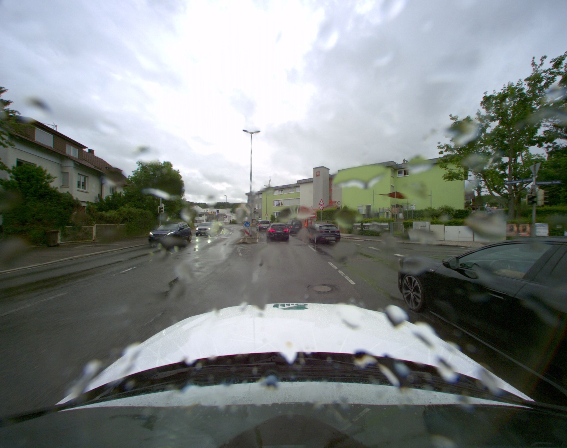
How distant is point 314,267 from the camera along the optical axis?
7.32 metres

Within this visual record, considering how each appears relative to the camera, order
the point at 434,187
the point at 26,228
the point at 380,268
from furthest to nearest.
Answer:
1. the point at 434,187
2. the point at 26,228
3. the point at 380,268

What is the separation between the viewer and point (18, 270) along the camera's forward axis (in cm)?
743

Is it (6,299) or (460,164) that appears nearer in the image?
(6,299)

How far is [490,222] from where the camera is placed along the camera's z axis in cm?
1457

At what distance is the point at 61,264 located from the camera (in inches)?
327

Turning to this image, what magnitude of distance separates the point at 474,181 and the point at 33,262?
2994cm

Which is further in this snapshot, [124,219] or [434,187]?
[434,187]

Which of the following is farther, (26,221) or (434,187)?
(434,187)

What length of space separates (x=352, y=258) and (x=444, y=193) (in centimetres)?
3207

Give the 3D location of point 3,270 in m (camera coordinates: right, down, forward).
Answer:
(-9.61, 1.59, 7.17)

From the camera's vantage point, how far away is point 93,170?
71.8 feet

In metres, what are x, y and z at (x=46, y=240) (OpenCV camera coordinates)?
(-14.16, 1.03, 12.46)

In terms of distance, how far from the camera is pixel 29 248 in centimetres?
1159

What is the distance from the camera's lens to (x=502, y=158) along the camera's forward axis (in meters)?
23.2

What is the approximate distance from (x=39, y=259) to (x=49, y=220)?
5504 mm

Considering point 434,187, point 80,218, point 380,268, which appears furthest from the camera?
point 434,187

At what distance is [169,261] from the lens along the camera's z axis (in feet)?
27.8

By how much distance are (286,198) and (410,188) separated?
29.8 m

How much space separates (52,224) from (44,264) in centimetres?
647

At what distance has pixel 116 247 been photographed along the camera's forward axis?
12.8 meters

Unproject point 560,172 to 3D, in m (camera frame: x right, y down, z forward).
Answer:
(20.72, -3.76, 16.10)

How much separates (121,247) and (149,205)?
1242 cm
